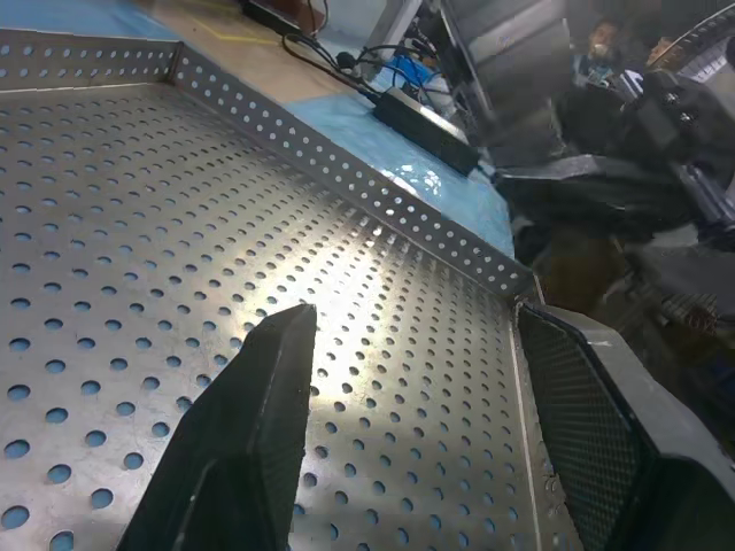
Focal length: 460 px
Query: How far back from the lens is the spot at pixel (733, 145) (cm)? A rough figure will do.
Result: 16 centimetres
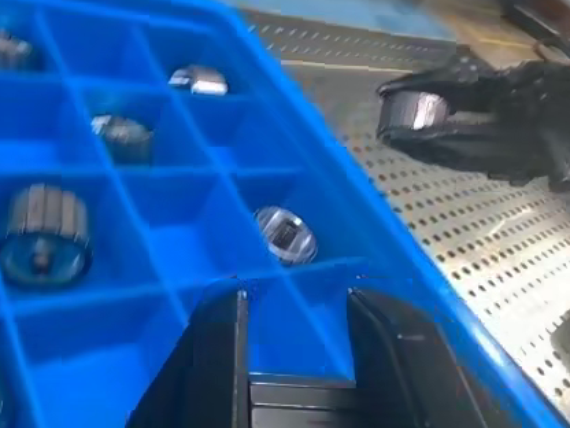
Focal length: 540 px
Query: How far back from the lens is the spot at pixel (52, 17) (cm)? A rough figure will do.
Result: 26 centimetres
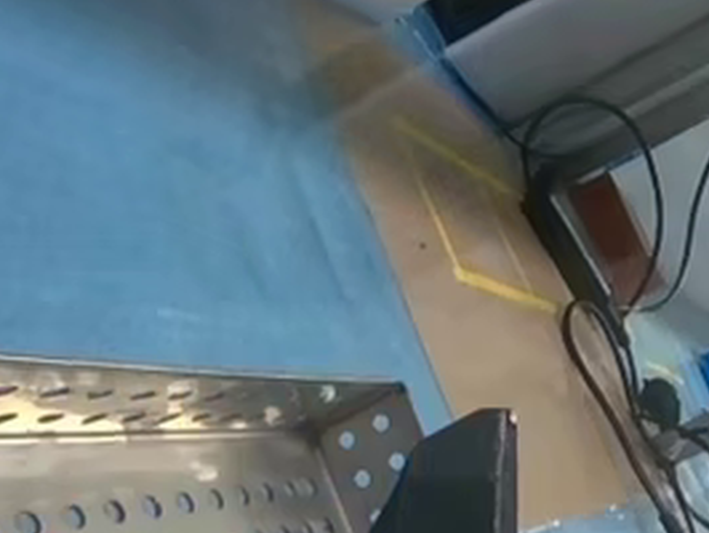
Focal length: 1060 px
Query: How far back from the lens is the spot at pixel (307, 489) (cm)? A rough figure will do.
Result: 35 centimetres
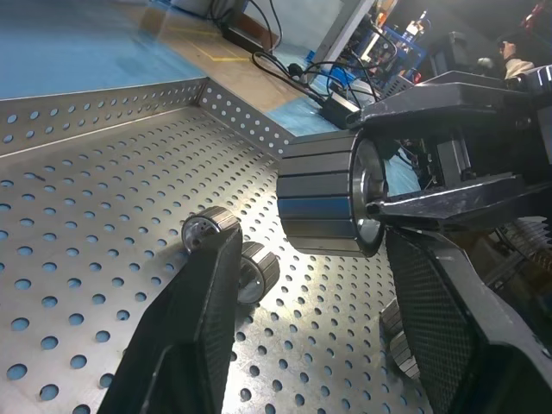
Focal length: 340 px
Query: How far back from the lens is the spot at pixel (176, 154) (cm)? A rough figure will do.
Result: 31 centimetres
